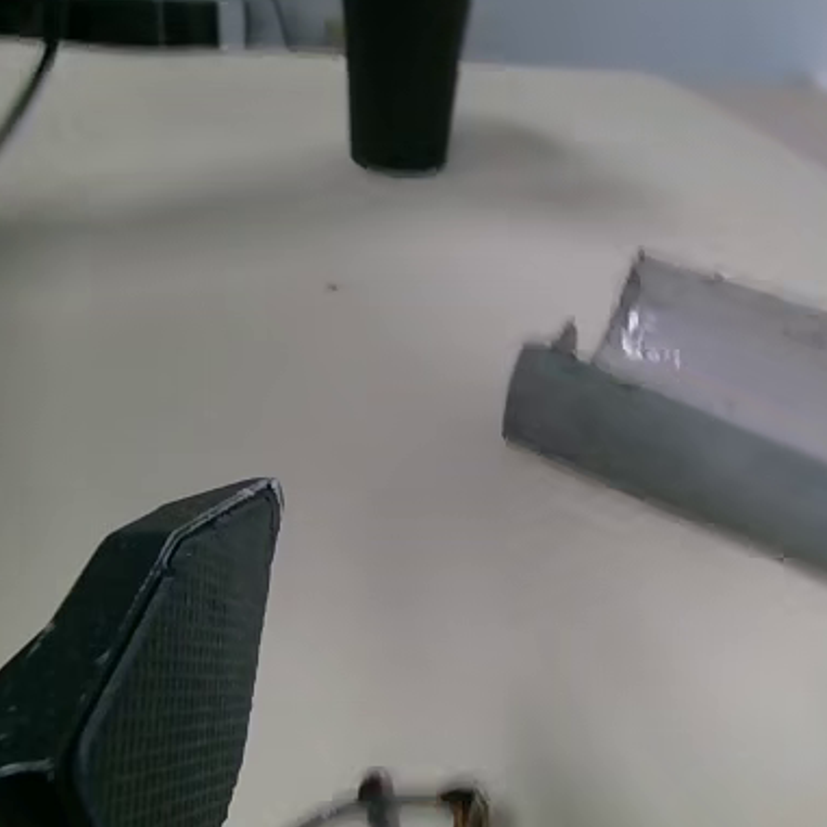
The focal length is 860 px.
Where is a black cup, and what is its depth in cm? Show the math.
Pixel: (406, 126)
Edges: (348, 57), (459, 57)
Apparent size = 459 - 348 = 111 px
Actual size ≈ 6.5 cm
Distance from the camera = focal length * actual size / apparent size = 860 * 6.5 / 111 = 50.4 cm
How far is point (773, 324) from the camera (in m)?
0.330
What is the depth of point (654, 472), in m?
0.275
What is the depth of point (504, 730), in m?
0.202
